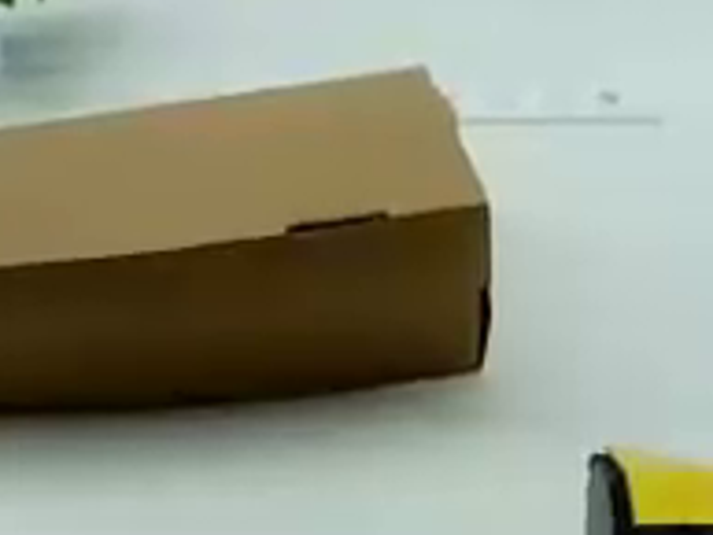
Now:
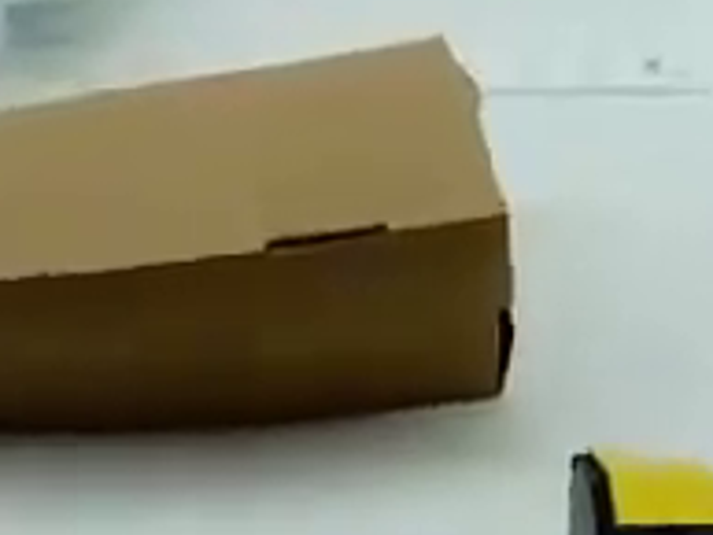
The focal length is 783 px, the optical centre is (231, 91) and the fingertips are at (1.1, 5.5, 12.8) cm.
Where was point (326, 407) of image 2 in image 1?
[318, 383]
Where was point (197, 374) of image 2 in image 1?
[209, 353]
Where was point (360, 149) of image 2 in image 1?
[350, 158]
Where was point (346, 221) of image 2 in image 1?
[350, 212]
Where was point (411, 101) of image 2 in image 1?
[395, 120]
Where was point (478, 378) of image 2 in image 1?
[460, 353]
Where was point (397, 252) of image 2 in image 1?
[395, 237]
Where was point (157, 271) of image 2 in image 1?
[177, 256]
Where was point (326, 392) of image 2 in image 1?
[318, 370]
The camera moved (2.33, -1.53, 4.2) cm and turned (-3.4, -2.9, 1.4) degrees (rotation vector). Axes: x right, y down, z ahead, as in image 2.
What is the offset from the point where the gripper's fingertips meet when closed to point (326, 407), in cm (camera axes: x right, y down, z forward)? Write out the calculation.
Same point in image 1: (318, 383)
Lens distortion: large, but it mostly cancels out here
Without the rotation = (318, 383) rotated by (3.4, 2.9, -1.4) degrees = (363, 330)
Shift in y = 330 - 407 = -77 px
Pixels from centre = 330 - 91 = 239 px
Depth = (focal length × move down - pixels from centre × move ahead) / shift = (783 × (-1.53) - 239 × 4.2) / (-77) = (-1197.99 - 1003.8) / (-77) = -2201.79 / (-77) = 28.6 cm
Right of the camera ≈ 3.7 cm
Down from the camera ≈ 12.3 cm
From the fingertips = (right, down, depth) - fingertips = (3.7, 12.3, 28.6) - (1.1, 5.5, 12.8) = (2.6, 6.8, 15.8) cm
If I closed now, would that point be between the fingertips? no
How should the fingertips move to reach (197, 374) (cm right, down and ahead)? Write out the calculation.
Same point in image 1: (209, 353)
Lens distortion: small
Without the rotation = (209, 353) rotated by (3.4, 2.9, -1.4) degrees = (254, 302)
Shift in y = 302 - 374 = -72 px
Pixels from centre = 302 - 91 = 211 px
Depth = (focal length × move down - pixels from centre × move ahead) / shift = (783 × (-1.53) - 211 × 4.2) / (-72) = (-1197.99 - 886.2) / (-72) = -2084.19 / (-72) = 28.9 cm
Right of the camera ≈ -1.3 cm
Down from the camera ≈ 11.0 cm
From the fingertips = (right, down, depth) - fingertips = (-1.3, 11.0, 28.9) - (1.1, 5.5, 12.8) = (-2.4, 5.5, 16.1) cm
If I closed now, would that point be between the fingertips? no
